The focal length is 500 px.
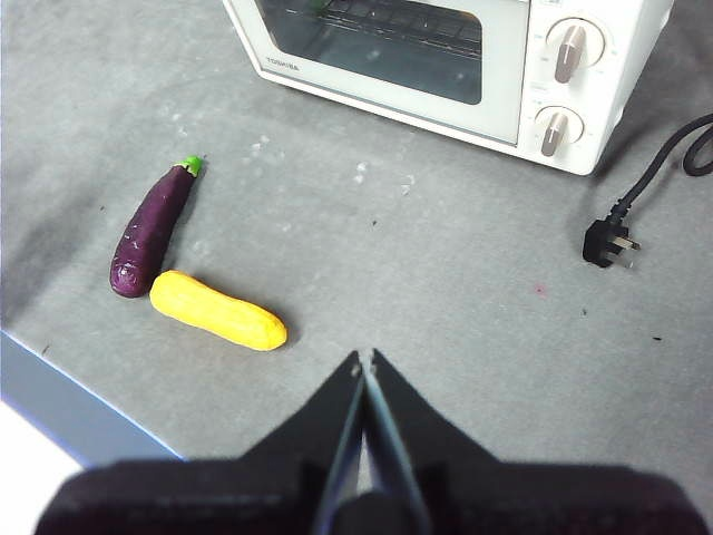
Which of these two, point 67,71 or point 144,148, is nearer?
point 144,148

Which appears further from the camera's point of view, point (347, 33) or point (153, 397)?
point (347, 33)

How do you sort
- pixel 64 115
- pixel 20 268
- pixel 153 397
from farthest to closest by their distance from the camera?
pixel 64 115 > pixel 20 268 > pixel 153 397

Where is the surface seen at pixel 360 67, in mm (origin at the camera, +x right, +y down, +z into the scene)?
(-5, -187, 474)

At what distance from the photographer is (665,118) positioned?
467 mm

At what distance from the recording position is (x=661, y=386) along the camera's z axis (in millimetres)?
363

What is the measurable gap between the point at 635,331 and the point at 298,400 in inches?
10.57

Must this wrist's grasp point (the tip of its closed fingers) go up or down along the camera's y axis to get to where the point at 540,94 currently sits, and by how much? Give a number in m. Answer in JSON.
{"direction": "up", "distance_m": 0.152}

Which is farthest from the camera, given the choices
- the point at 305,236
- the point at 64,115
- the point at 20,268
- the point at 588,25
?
the point at 64,115

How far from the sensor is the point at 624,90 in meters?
0.38

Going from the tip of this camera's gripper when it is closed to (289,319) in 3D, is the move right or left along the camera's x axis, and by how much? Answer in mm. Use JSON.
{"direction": "left", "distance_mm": 68}

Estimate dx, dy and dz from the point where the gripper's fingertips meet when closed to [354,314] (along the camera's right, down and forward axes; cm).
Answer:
(-0.9, 1.7, 30.2)

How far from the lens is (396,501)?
82mm

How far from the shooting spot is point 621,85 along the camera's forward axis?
0.34 meters

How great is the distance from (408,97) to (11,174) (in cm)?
48.7

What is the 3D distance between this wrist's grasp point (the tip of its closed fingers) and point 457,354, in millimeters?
282

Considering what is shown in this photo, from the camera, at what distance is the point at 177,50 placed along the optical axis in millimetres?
654

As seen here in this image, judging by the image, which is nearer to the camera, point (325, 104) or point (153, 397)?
point (153, 397)

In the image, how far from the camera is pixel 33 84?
2.234 ft

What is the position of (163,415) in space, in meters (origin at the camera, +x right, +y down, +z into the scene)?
(-0.171, 0.126, 0.426)

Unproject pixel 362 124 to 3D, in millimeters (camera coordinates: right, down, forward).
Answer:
(-3, -151, 536)

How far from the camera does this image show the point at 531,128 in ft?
1.33

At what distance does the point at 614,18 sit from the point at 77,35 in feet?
2.37

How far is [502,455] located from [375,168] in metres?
0.29

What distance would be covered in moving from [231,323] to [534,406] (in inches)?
9.71

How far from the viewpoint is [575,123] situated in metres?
0.38

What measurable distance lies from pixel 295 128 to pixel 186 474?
0.53 meters
